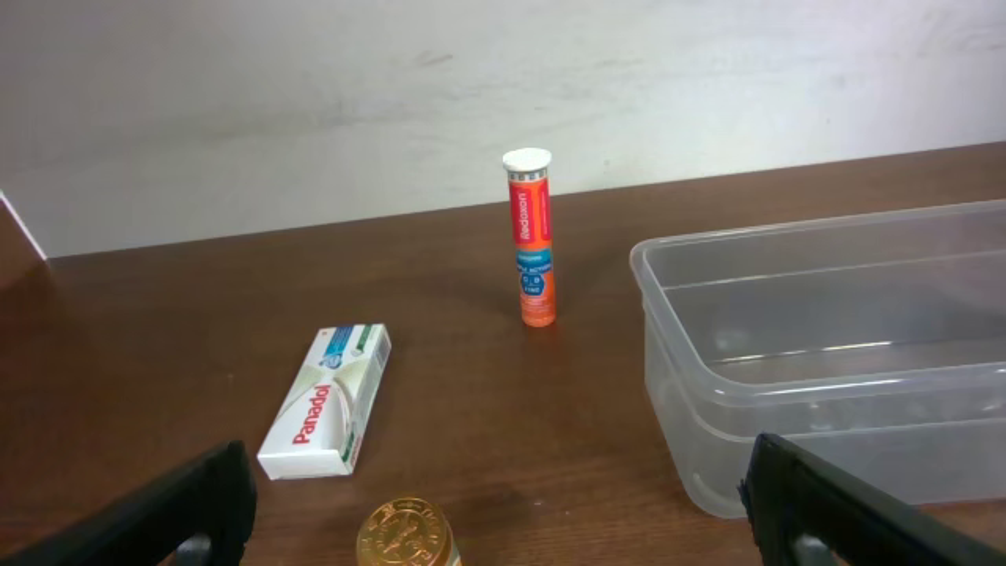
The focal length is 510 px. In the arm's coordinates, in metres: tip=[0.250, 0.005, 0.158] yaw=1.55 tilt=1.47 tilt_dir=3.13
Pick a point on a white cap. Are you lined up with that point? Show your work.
White cap: at (525, 159)
Where the gripper would land if lowered vertically: below the picture
Error right in the picture ~ 0.011 m
Error up in the picture ~ 0.271 m
Picture right, in the arm's axes = (cos(yaw), sin(yaw)) = (cos(1.55), sin(1.55)) = (0.021, 1.000)
Picture up, in the arm's axes = (-sin(yaw), cos(yaw)) = (-1.000, 0.021)
Move = error right * picture right + error up * picture up = 0.011 * (0.021, 1.000) + 0.271 * (-1.000, 0.021) = (-0.271, 0.017) m
Goal = tip + move = (0.250, 0.005) + (-0.271, 0.017) = (-0.021, 0.022) m
Distance to move = sqrt((-0.271)**2 + 0.017**2) = 0.272 m
Lined up (within 0.02 m)? 0.272 >= 0.02, so no
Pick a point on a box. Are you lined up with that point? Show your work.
Box: at (312, 442)
Where the gripper would land if lowered vertically: below the picture
Error right in the picture ~ -0.125 m
Error up in the picture ~ 0.139 m
Picture right, in the arm's axes = (cos(yaw), sin(yaw)) = (cos(1.55), sin(1.55)) = (0.021, 1.000)
Picture up, in the arm's axes = (-sin(yaw), cos(yaw)) = (-1.000, 0.021)
Move = error right * picture right + error up * picture up = -0.125 * (0.021, 1.000) + 0.139 * (-1.000, 0.021) = (-0.142, -0.122) m
Goal = tip + move = (0.250, 0.005) + (-0.142, -0.122) = (0.108, -0.117) m
Distance to move = sqrt((-0.142)**2 + (-0.122)**2) = 0.187 m
Lined up (within 0.02 m)? 0.187 >= 0.02, so no
